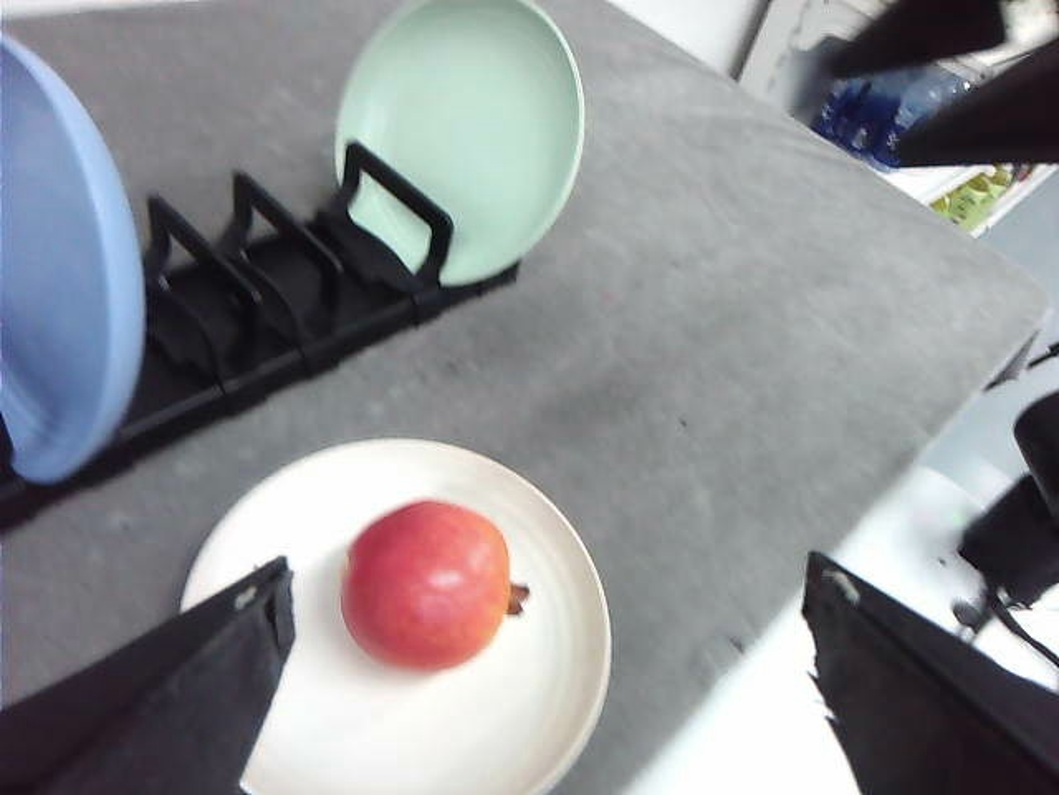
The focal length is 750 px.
(1) Need the farther of the black dish rack and the white plate located at 498,724 from the camera. Reply in plain English.
Solution: I'd go with the black dish rack.
(2) To grasp the pomegranate, what opening width is needed? Reply in plain English.
Solution: Roughly 8.1 centimeters.
(3) Tell me how far into the scene the blue plate located at 71,289 sits, measured from the camera. Reply in plain English.
Solution: It's 35.6 centimeters away.
(4) Estimate the camera's range to the pale green plate located at 465,98. Reply in plain English.
Solution: I'd say 54.5 centimeters.
